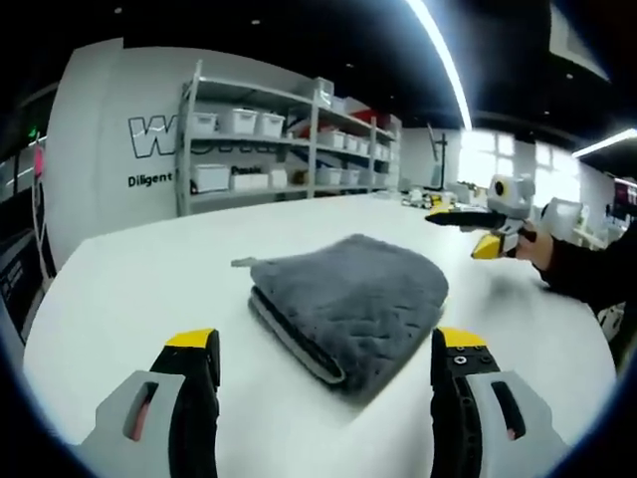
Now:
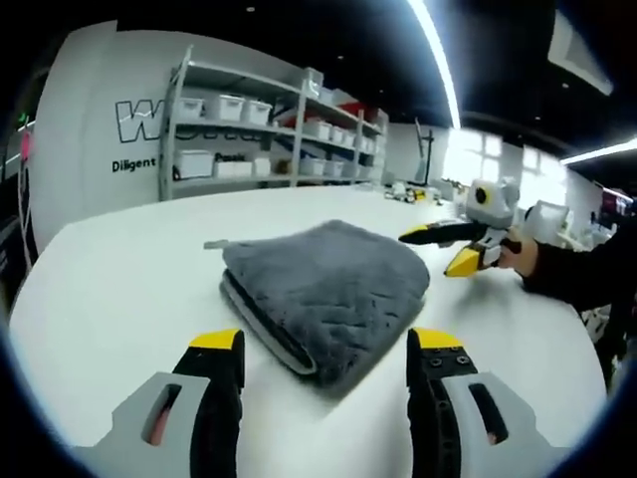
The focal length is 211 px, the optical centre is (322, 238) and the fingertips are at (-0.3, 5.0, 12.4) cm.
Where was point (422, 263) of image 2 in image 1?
[441, 274]
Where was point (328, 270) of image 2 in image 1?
[353, 285]
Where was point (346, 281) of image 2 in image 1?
[370, 295]
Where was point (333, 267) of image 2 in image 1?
[357, 282]
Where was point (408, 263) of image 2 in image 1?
[427, 274]
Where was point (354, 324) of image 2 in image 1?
[379, 336]
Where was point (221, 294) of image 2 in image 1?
[250, 310]
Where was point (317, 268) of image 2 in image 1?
[341, 283]
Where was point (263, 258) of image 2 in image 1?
[290, 275]
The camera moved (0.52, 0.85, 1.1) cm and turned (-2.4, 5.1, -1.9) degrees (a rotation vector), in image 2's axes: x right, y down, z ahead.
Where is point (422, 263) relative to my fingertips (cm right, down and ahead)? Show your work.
In image 1: (441, 274)
Lens distortion: too large to triangulate
Estimated depth ≈ 23.6 cm
Right of the camera ≈ 12.2 cm
Down from the camera ≈ 3.1 cm
From the fingertips = (right, down, depth) - fingertips = (12.2, 3.1, 23.6) - (-0.3, 5.0, 12.4) = (12.5, -1.9, 11.2) cm
Between the fingers? no
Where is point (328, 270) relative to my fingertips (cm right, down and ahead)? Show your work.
In image 1: (353, 285)
Lens distortion: small
Without the rotation = (353, 285) rotated by (2.4, -5.1, 1.9) degrees = (332, 276)
Parallax in y = 276 - 270 = 6 px, too small to triangulate
Estimated depth ≈ 18.0 cm
Right of the camera = (x - centre x) · depth / focal length = (328 - 322) · 18.0 / 211 = 0.5 cm
Down from the camera = (y - centre y) · depth / focal length = (270 - 238) · 18.0 / 211 = 2.7 cm
From the fingertips = (right, down, depth) - fingertips = (0.5, 2.7, 18.0) - (-0.3, 5.0, 12.4) = (0.8, -2.3, 5.6) cm
Between the fingers? no
